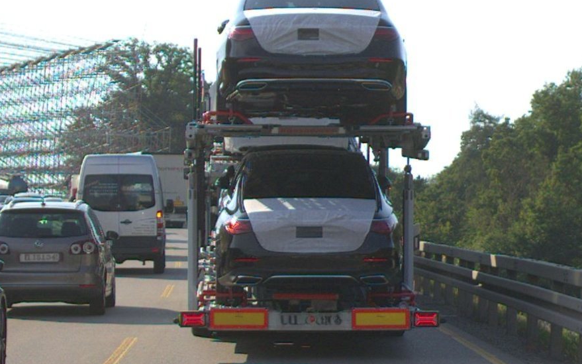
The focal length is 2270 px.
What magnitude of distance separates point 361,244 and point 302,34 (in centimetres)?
205

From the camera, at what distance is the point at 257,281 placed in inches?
855

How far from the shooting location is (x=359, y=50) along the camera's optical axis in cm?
2155

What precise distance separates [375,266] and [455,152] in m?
2.05

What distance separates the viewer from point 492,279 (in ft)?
98.7

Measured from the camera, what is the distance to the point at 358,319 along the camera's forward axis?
2171 cm

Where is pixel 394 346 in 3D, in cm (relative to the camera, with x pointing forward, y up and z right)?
(2410, -174, 111)

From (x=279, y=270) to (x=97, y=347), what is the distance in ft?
10.5

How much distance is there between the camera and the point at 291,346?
78.9 ft

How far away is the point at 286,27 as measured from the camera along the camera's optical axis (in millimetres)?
21582

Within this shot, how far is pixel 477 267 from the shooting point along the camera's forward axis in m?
31.8

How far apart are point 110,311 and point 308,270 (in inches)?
393

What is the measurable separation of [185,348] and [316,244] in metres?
2.86

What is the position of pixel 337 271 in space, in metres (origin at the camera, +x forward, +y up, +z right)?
(23.34, -0.91, 0.48)

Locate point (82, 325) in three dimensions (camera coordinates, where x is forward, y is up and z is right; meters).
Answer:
(27.91, -1.75, -2.56)

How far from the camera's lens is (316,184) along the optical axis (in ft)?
71.0

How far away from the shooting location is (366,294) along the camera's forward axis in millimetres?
23363

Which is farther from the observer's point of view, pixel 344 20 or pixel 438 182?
pixel 438 182

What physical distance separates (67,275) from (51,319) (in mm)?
1091
